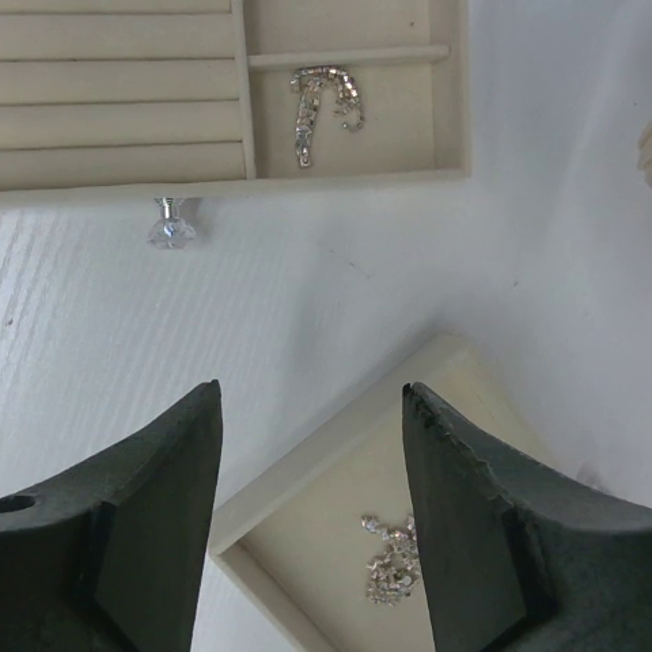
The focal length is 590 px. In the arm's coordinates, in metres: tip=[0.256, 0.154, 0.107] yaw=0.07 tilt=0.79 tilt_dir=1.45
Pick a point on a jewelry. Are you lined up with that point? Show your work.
Jewelry: at (393, 569)
Going straight down, the gripper lands at: (268, 340)
Gap right in the image ≈ 0.056 m
Gap up in the image ≈ -0.107 m
Image right, in the arm's axes = (cos(yaw), sin(yaw)) = (cos(0.07), sin(0.07)) = (0.998, 0.070)
Image up, in the arm's axes = (-sin(yaw), cos(yaw)) = (-0.070, 0.998)
Move = gap right · image right + gap up · image up = 0.056 · (0.998, 0.070) + (-0.107) · (-0.070, 0.998) = (0.063, -0.103) m
Goal = tip + move = (0.256, 0.154) + (0.063, -0.103) = (0.319, 0.051) m
Length of the move = √(0.063² + (-0.103)²) = 0.121 m
Lined up (within 0.02 m)? 0.121 ≥ 0.02, so no
